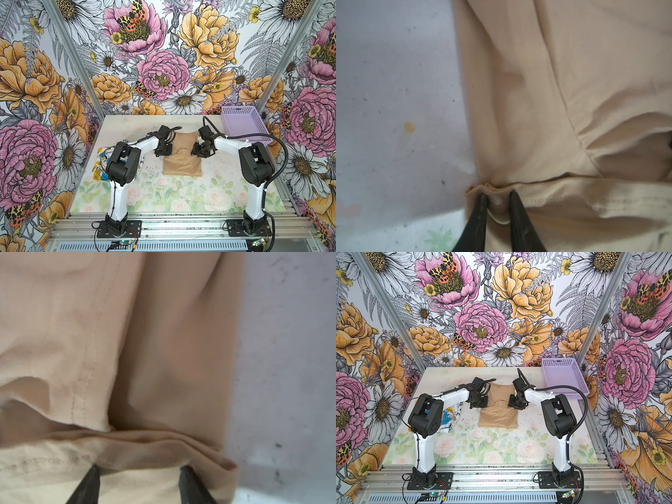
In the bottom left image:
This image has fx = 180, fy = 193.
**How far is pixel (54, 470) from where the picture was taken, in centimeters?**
10.5

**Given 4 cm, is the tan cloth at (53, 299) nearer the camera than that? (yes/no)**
No

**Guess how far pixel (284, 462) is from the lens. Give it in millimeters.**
90

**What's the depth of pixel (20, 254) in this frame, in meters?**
0.081

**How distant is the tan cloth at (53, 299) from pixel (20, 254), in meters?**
0.030

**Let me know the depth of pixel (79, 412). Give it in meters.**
0.087

